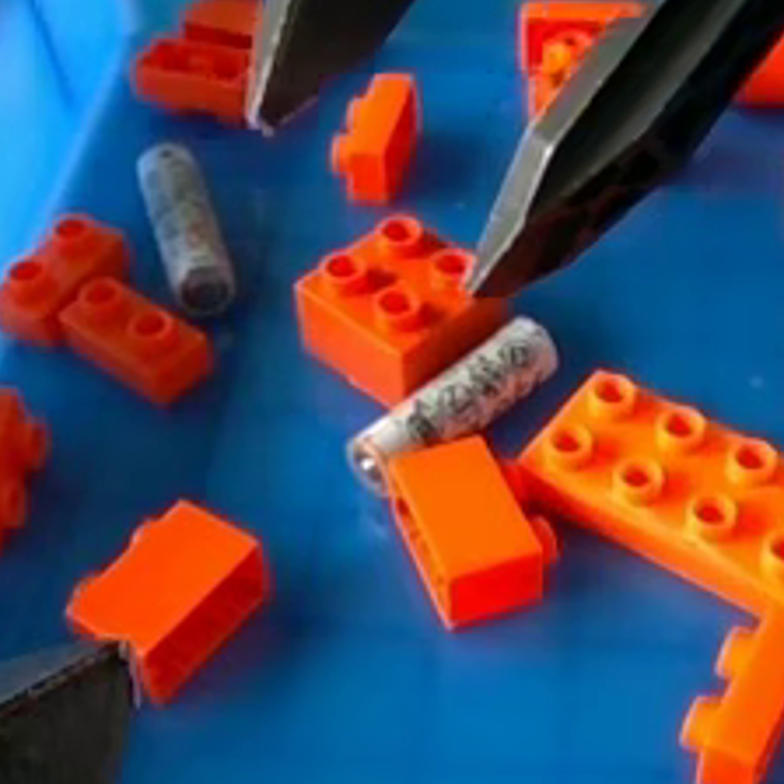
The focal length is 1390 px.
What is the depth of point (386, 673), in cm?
23.6
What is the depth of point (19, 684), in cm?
8.2
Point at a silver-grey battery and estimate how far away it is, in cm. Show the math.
Position in the image: (481, 386)
Edge pixels: (362, 474), (548, 337)
Size in pixels = √((548 - 362)² + (474 - 337)²) = 231 px
True size ≈ 4.5 cm
Distance from the camera = focal length · true size / size in pixels = 1390 · 4.5 / 231 = 27.1 cm
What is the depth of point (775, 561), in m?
0.233
